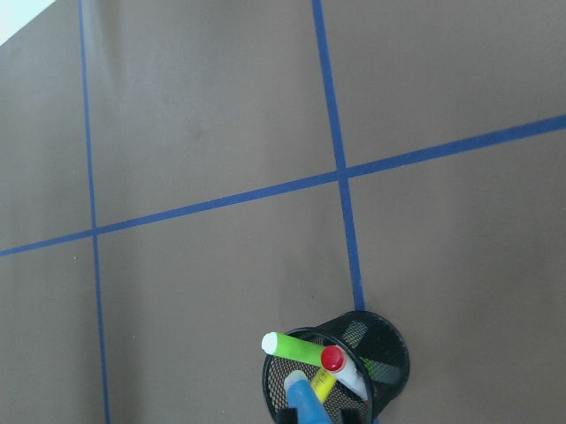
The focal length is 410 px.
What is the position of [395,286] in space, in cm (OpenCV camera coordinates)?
(9.9, 6.7, 36.0)

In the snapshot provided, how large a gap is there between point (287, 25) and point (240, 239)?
0.772 feet

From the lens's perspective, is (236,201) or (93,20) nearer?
(236,201)

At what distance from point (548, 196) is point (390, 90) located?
0.507ft

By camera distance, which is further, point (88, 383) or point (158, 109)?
point (88, 383)

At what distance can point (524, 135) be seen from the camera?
0.310 meters

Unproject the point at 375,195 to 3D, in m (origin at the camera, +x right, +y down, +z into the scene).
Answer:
(0.084, -0.014, 0.372)

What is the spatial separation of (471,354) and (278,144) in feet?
0.868

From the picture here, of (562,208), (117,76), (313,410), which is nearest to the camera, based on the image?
(313,410)

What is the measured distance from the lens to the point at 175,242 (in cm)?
51.0

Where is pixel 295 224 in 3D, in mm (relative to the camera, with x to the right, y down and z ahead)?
(13, 15, 416)

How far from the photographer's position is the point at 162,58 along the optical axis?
0.534m

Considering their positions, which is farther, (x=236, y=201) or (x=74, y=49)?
(x=74, y=49)

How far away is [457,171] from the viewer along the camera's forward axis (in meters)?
0.334

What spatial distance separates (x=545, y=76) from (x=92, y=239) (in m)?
0.582

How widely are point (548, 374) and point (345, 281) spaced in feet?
0.559

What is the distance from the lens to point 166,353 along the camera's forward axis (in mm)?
512

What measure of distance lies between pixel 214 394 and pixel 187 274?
0.464 feet

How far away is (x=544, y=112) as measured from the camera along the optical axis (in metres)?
0.303

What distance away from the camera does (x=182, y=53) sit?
1.687 feet

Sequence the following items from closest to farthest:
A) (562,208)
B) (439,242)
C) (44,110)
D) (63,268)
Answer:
1. (562,208)
2. (439,242)
3. (63,268)
4. (44,110)

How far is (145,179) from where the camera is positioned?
54.3cm

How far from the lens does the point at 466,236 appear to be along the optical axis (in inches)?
12.98
